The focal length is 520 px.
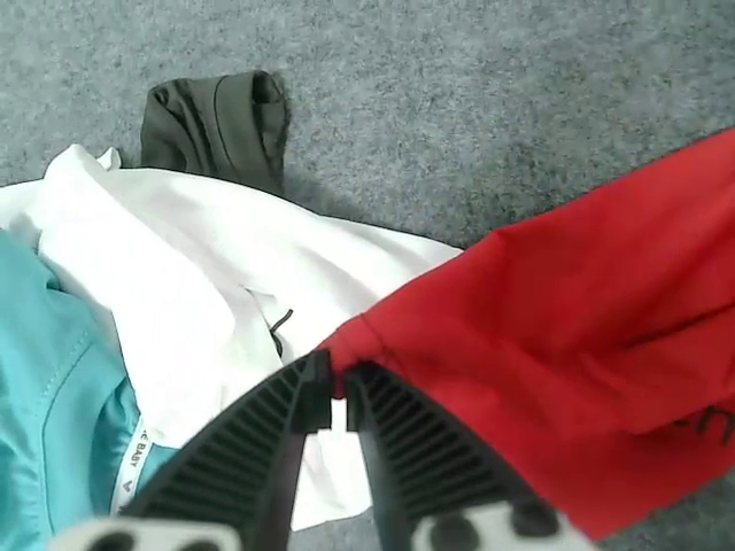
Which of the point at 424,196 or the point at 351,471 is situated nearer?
the point at 351,471

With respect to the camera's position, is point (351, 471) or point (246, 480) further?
point (351, 471)

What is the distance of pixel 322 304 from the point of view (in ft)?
0.736

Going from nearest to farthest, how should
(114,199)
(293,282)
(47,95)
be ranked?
(114,199) < (293,282) < (47,95)

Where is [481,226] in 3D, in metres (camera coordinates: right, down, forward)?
(0.055, -0.023, 0.245)

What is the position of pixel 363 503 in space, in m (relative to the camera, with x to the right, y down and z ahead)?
(-0.001, 0.095, 0.215)

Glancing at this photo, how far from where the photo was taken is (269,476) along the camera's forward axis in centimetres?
9.0

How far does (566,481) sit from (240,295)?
14.6 centimetres

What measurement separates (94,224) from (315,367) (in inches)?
5.38

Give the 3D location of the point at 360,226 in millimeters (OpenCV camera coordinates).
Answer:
(-3, -23, 248)

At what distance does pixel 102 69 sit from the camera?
1.040 ft

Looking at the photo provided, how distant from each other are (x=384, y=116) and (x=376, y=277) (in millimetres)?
89

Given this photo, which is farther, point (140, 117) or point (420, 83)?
point (140, 117)

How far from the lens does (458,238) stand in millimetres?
247

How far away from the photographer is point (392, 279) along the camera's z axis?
0.762 feet

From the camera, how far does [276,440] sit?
0.098 m

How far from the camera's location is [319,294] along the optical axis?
226mm

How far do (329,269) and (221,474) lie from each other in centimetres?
15.0

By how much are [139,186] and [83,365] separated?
0.080m

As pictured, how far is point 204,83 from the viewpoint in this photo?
26.8cm

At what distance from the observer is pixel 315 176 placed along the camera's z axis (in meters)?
0.271

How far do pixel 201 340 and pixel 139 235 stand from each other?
0.048 metres

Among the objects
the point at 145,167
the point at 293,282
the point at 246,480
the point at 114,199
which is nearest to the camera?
the point at 246,480
